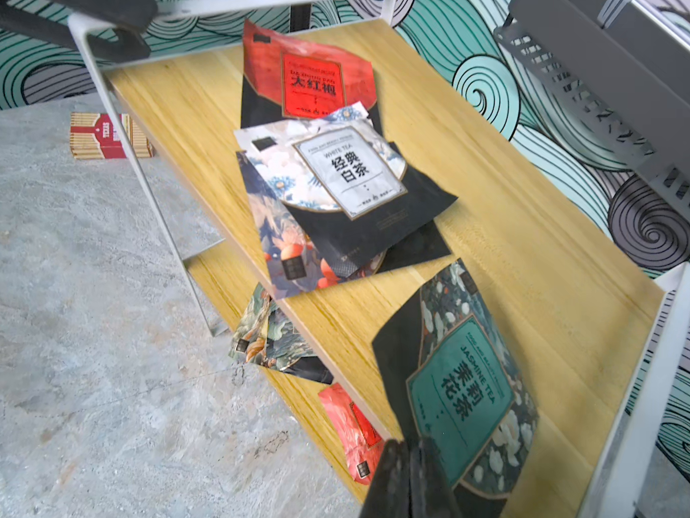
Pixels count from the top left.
What's the as-the-crow-flies distance from the spot at pixel (x=686, y=17) to the teal jasmine tea bag @ (x=459, y=392)?
a) 83 cm
b) 45 cm
c) 154 cm
d) 284 cm
b
Need the closer of the spot at pixel (x=52, y=483) and the teal jasmine tea bag @ (x=459, y=392) to the camera.
a) the teal jasmine tea bag @ (x=459, y=392)
b) the spot at pixel (x=52, y=483)
a
the depth at the spot at pixel (x=224, y=427)?
a) 42 cm
b) 62 cm
a
Which of the spot at pixel (x=453, y=129) and the spot at pixel (x=686, y=17) is at the greater distance from the camera?
a) the spot at pixel (x=686, y=17)
b) the spot at pixel (x=453, y=129)
a
Camera distance of the spot at pixel (x=569, y=444)?
a) 7 cm
b) 29 cm
c) 3 cm
d) 14 cm
d
